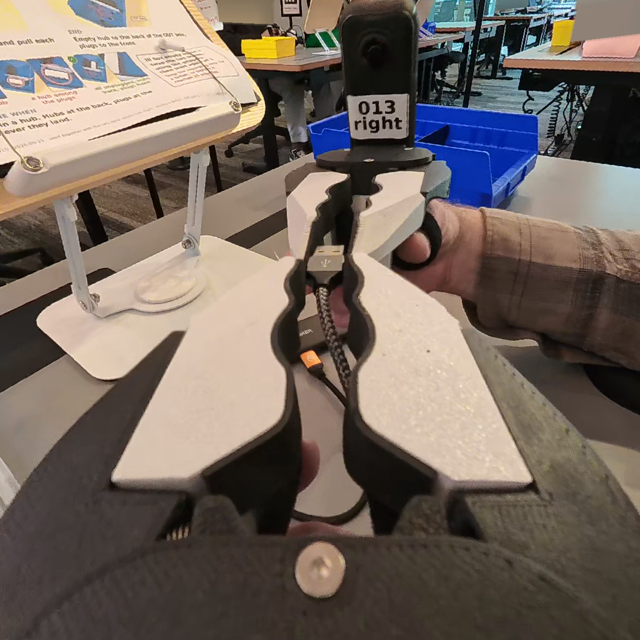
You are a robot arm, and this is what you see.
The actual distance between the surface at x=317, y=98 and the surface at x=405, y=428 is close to 329.2 centimetres.
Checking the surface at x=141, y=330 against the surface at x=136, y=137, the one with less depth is the surface at x=136, y=137.
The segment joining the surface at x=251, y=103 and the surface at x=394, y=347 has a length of 41.0 centimetres.
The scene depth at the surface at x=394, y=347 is 8.9 centimetres.
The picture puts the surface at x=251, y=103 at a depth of 41.1 centimetres.
